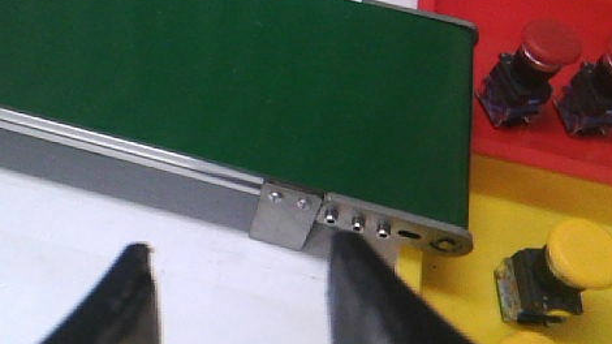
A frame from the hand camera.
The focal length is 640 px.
Q: How far left or right of the fingertips is the long green conveyor belt at pixel (x=324, y=94)?
A. 2.0 inches right B. 2.0 inches left
A: A. 2.0 inches right
Q: How far apart sideways are the gripper tips and the yellow button at pixel (x=585, y=256), and in what direction?
A. 6.9 inches right B. 6.9 inches left
A: A. 6.9 inches right
Q: Forward distance along the gripper's axis, fingertips to the long green conveyor belt at pixel (x=324, y=94)?
A. 15.1 inches B. 22.2 inches C. 10.3 inches
A: C. 10.3 inches
Q: Suppose you drive the end effector forward by 10 inches. Would you still come up short of the yellow button at pixel (x=585, y=256)?
A. No B. Yes
A: A. No
